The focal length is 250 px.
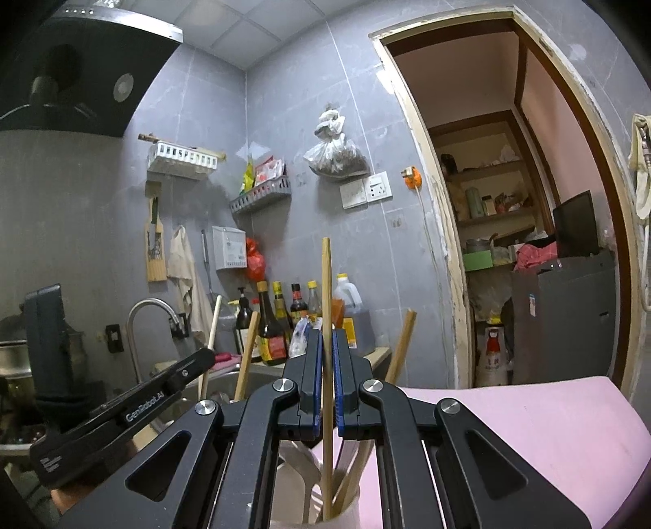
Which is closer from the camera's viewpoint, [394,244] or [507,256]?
[394,244]

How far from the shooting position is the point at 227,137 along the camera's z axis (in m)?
1.00

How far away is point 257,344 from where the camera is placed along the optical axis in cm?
78.9

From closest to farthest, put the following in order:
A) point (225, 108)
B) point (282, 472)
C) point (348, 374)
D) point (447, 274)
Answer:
point (348, 374) < point (282, 472) < point (447, 274) < point (225, 108)

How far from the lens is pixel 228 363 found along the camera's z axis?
0.77 m

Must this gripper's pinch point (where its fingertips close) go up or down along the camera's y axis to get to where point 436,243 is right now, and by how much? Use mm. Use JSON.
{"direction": "up", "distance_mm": 117}

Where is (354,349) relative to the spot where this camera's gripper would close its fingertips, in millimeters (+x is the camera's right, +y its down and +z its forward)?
(92, 191, 577)

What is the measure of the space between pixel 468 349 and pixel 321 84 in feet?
3.77

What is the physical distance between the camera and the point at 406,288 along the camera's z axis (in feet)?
2.38

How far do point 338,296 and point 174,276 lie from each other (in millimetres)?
537

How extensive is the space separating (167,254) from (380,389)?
84.4 cm

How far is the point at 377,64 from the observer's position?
28.05 inches

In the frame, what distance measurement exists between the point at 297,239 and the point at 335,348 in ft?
2.78

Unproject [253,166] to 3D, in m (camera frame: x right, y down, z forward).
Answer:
(-0.320, -0.485, 1.056)

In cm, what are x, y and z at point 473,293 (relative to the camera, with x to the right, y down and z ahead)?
(116.1, 17.0, 167.9)

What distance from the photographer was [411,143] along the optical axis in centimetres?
68.8

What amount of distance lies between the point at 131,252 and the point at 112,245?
0.07m

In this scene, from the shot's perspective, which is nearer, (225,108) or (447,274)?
(447,274)

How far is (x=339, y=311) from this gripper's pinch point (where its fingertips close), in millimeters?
604

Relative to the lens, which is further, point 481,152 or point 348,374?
point 481,152

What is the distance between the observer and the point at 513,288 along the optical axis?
1129 mm

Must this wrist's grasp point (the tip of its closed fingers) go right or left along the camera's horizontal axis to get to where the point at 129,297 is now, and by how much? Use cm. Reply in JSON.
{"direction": "left", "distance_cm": 58.6}

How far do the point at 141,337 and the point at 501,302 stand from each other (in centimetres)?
213.8

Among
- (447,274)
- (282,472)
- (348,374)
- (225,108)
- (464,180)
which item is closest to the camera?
(348,374)

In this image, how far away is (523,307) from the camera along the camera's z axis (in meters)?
0.95

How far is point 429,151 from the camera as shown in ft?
2.18

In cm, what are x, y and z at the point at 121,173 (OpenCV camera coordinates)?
(-67.2, -32.9, 58.5)
